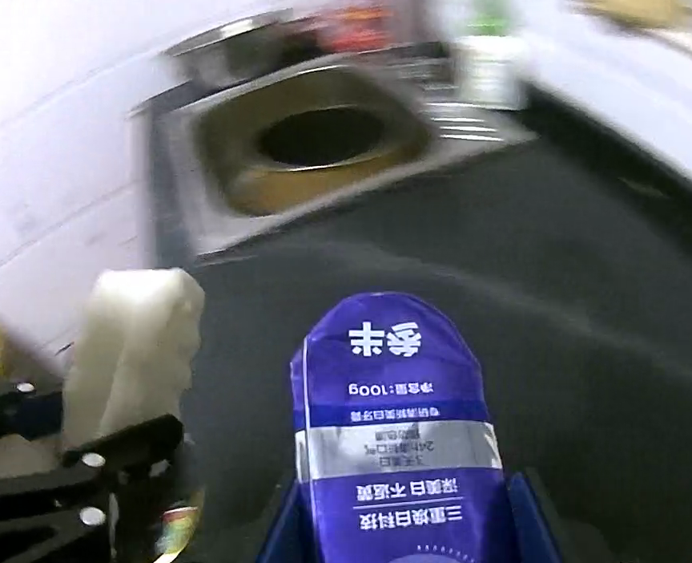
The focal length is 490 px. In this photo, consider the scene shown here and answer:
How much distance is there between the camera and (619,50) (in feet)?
1.41

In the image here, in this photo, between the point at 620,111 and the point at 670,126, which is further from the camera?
the point at 620,111

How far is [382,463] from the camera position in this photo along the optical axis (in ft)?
0.36

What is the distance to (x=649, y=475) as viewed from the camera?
0.26 meters

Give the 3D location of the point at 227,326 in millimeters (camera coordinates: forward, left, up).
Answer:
(423, 104, -37)

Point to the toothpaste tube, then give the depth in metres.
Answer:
[417,541], 0.097 metres

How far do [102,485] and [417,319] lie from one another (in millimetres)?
111

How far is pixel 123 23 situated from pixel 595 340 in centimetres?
102.5

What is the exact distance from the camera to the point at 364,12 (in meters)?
0.81

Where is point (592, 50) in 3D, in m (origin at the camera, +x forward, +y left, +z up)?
(0.468, -0.264, 0.276)

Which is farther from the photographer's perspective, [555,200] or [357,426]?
[555,200]

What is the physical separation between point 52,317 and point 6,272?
0.642 ft

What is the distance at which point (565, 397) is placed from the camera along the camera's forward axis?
311 mm

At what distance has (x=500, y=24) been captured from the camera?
554 millimetres

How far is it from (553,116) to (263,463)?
20.72 inches

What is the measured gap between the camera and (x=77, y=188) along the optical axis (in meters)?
1.02

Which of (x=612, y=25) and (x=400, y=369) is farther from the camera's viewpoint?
(x=612, y=25)

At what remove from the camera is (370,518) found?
0.332ft
